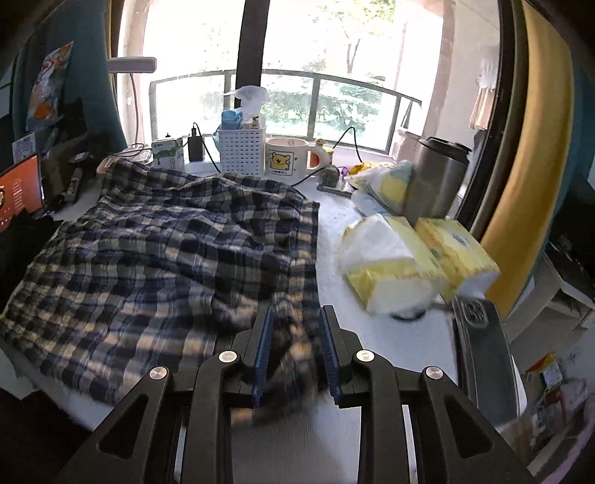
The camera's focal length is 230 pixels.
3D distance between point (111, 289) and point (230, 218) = 203 mm
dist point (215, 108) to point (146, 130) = 734 mm
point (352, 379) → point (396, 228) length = 214 mm
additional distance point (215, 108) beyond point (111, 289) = 1459 mm
